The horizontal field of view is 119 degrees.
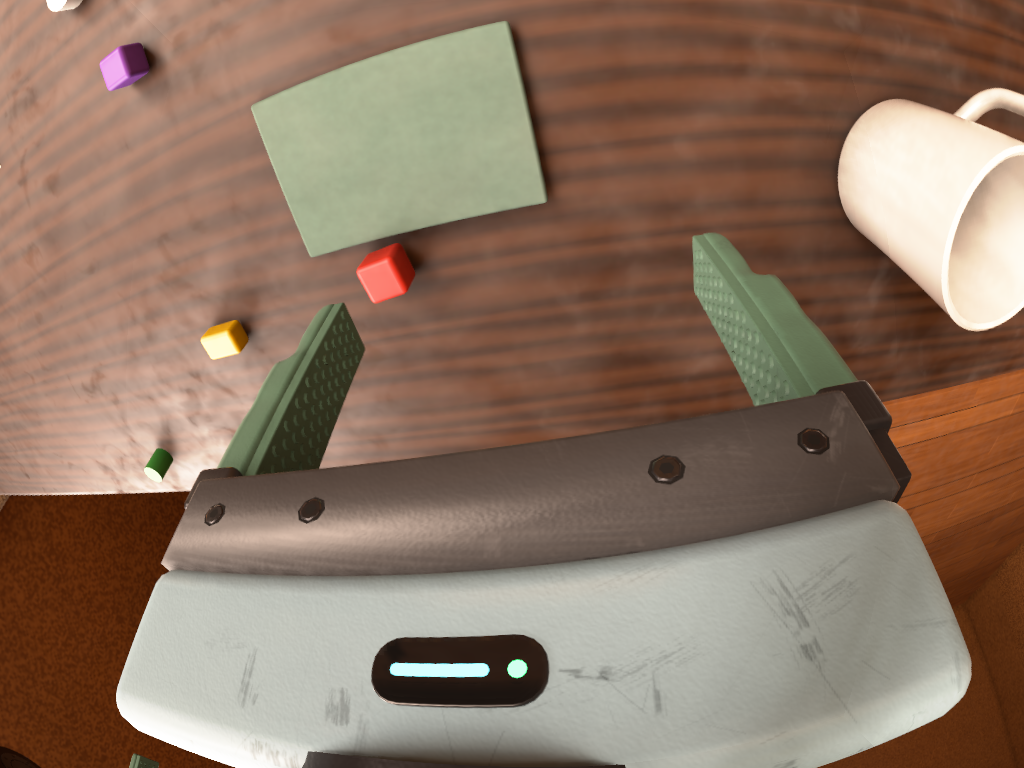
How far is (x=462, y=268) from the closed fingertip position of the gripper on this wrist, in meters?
0.11

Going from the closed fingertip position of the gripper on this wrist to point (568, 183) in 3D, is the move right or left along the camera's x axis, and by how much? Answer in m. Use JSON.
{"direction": "right", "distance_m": 0.026}

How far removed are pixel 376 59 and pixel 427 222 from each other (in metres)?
0.09

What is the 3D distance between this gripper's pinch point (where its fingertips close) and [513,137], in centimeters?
10.0

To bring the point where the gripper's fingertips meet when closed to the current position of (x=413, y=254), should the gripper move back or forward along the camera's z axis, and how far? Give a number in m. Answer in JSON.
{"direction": "forward", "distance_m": 0.100}

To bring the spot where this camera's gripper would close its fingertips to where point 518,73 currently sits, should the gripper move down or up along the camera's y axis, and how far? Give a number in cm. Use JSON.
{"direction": "up", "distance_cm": 10.7}

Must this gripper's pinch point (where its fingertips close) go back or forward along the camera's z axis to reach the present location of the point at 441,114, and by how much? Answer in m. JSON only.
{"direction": "forward", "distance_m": 0.047}

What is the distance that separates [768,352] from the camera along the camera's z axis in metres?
0.09

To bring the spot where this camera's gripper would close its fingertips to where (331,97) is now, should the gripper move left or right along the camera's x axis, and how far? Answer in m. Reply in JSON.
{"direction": "left", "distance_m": 0.085}

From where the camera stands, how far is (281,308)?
0.27 meters

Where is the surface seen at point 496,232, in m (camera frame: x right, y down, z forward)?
(-0.008, -0.077, 0.241)

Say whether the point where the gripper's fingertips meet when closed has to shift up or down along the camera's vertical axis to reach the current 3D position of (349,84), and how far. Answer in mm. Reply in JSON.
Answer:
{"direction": "up", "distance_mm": 108}

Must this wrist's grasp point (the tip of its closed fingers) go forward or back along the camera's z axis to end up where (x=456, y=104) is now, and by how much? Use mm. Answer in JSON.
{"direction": "forward", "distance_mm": 44}

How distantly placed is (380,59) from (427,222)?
8.4cm

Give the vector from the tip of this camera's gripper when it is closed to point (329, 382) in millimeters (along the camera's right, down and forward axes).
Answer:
(-54, 28, -15)

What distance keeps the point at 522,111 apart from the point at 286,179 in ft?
0.40

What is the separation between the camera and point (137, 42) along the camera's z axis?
16.1cm

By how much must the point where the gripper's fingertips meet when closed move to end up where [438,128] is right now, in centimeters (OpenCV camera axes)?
(-3.5, -8.8, 5.1)

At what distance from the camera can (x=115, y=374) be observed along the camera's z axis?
12.16 inches

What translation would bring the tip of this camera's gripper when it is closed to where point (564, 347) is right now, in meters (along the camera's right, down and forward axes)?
(0.029, 0.007, 0.136)
